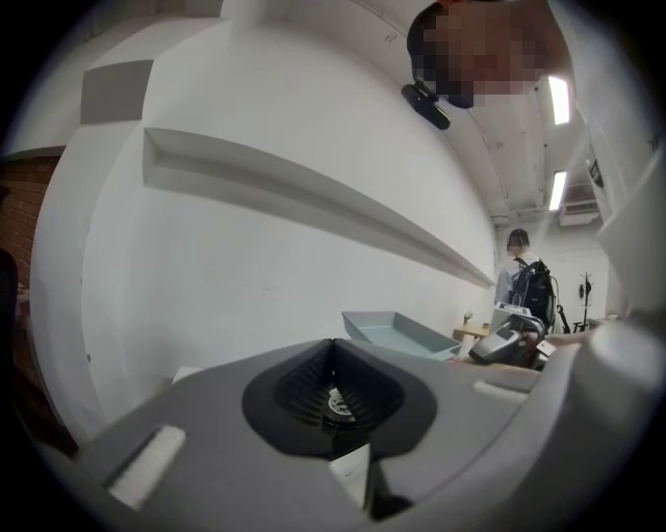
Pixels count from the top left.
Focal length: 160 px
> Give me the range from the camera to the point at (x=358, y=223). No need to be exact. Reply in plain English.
It's about 818 millimetres away.
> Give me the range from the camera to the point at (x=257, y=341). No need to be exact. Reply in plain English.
It's about 542 millimetres away.
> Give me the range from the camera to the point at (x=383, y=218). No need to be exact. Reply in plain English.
It's about 832 millimetres away.
